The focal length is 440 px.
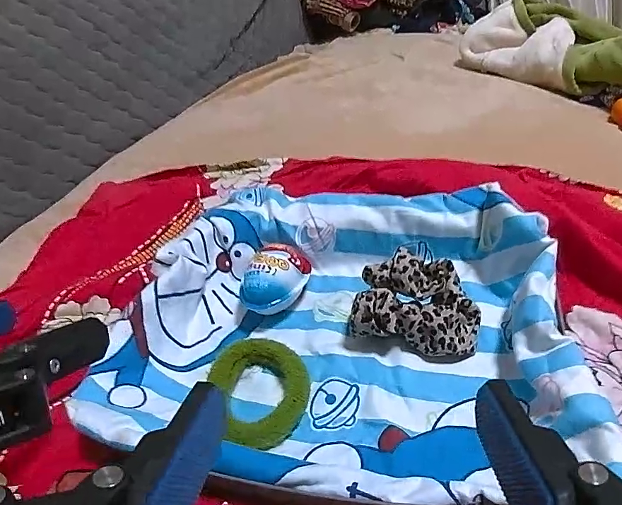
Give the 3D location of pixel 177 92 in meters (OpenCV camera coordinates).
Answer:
(-0.340, -0.402, 1.005)

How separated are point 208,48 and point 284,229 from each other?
3.083 feet

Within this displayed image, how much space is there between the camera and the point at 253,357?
303mm

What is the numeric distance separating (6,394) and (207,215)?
32.2cm

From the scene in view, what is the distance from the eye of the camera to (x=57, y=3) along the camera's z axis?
2.217ft

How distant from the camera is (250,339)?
1.002ft

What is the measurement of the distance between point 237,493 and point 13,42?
844mm

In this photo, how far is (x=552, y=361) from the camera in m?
0.22

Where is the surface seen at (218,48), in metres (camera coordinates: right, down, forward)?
(-0.274, -0.584, 1.129)

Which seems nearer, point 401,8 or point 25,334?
point 25,334

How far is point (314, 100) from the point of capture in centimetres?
82.7

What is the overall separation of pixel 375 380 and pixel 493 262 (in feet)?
0.45

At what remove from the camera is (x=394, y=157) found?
55.8 centimetres

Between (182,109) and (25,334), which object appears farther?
(182,109)

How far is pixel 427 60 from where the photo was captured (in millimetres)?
1027

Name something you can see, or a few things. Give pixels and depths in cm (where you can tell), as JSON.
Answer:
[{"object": "green-and-cream garment", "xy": [570, 52], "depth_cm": 69.6}, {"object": "grey quilted headboard", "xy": [5, 49]}]

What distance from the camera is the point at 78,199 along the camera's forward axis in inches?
26.26

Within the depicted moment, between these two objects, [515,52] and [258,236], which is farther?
[515,52]
